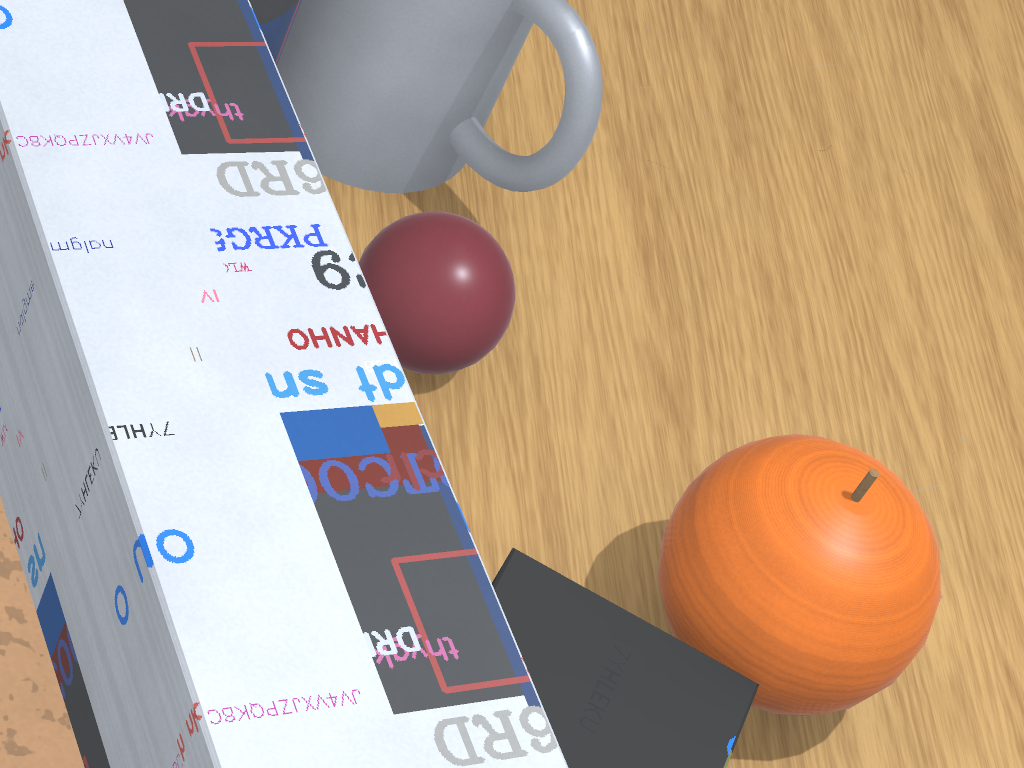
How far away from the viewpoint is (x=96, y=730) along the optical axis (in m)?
0.421

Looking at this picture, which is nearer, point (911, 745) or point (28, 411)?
point (28, 411)

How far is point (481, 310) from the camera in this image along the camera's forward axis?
636mm

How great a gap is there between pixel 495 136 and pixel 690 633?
0.193m

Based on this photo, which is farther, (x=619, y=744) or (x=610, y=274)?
(x=610, y=274)

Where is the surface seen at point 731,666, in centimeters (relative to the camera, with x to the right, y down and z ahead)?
(5.3, 6.8, 59.7)

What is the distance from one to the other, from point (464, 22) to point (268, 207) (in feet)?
0.705

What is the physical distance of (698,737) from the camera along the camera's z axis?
579 millimetres

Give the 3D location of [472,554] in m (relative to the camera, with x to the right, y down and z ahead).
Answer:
(-0.007, 0.029, 0.417)

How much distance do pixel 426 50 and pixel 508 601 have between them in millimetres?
161

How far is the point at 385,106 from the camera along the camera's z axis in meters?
0.676

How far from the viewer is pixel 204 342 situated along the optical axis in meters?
0.426

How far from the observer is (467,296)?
2.076 ft

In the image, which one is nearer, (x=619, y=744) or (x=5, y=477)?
(x=5, y=477)

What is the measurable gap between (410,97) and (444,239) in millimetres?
57

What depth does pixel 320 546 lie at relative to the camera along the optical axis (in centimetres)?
40.7

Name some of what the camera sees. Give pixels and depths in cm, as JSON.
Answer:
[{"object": "mug", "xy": [431, 89], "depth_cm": 67.2}]

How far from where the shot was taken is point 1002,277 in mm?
774
